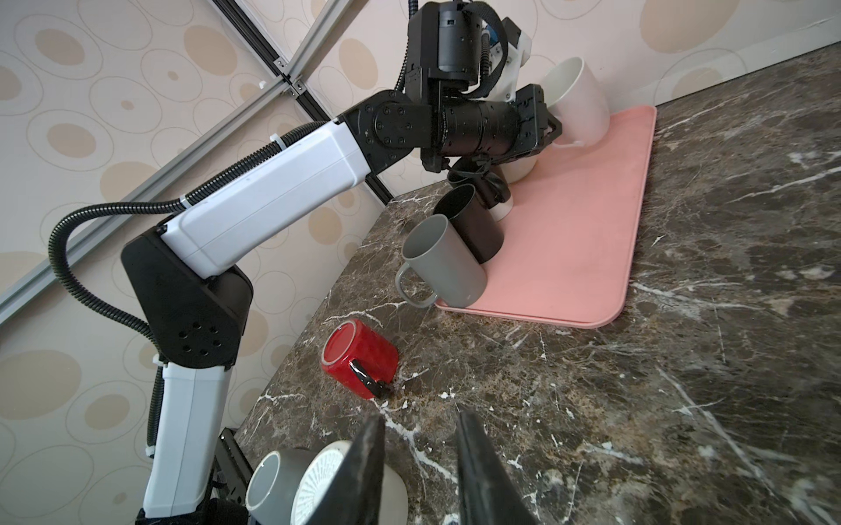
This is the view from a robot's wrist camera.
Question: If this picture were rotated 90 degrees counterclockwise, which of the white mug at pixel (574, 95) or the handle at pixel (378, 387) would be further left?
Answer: the white mug

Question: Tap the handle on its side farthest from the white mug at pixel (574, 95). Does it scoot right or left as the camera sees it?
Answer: right

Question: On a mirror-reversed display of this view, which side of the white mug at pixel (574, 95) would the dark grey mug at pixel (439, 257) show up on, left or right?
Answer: right

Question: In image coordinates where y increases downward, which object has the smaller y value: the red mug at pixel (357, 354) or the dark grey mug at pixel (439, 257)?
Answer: the dark grey mug

